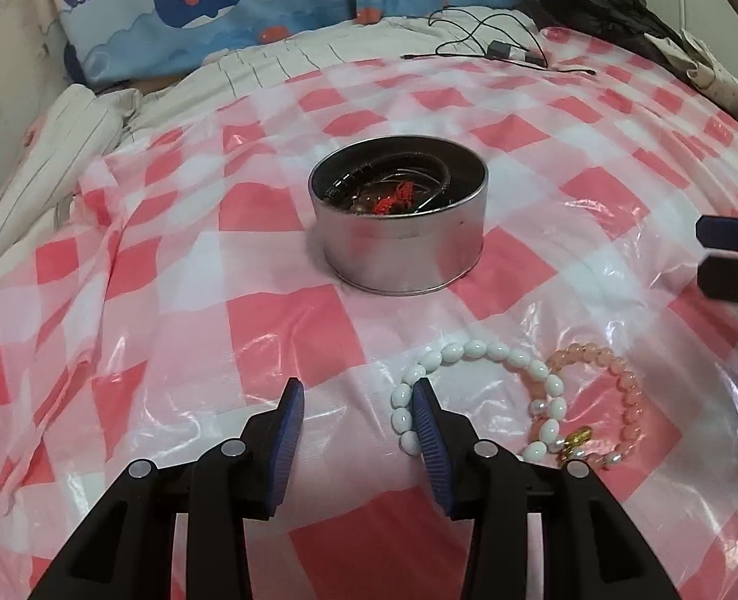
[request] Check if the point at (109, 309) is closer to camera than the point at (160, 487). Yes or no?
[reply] No.
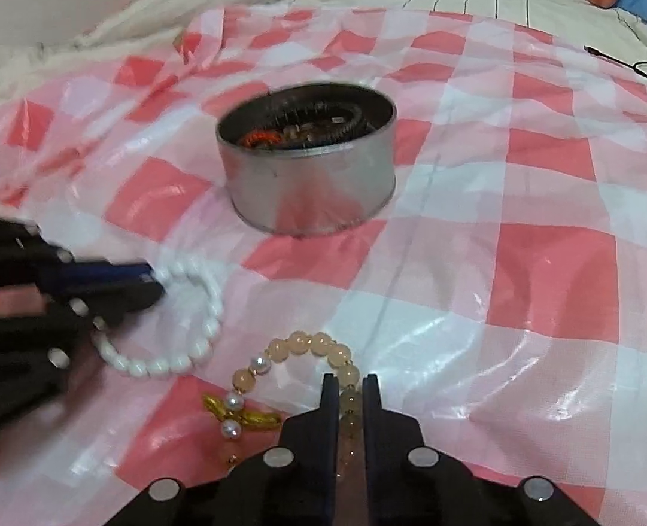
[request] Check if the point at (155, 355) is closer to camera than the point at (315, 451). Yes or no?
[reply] No.
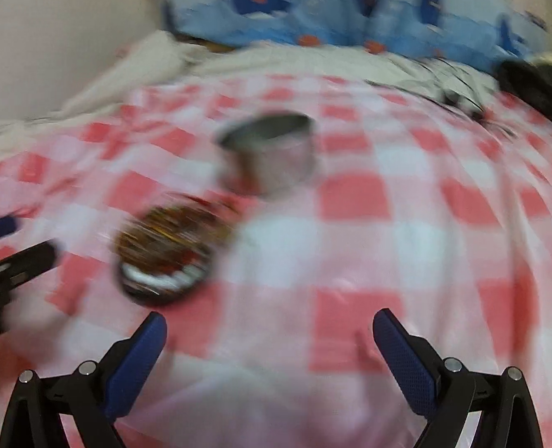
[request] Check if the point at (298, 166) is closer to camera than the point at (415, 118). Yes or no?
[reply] Yes.
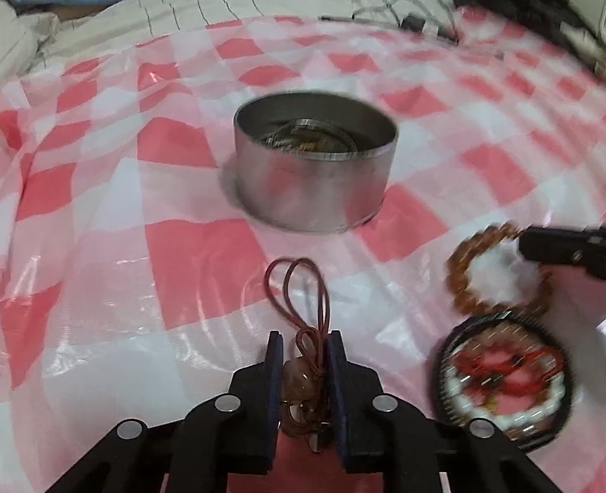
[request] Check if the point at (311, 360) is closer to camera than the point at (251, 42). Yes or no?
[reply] Yes.
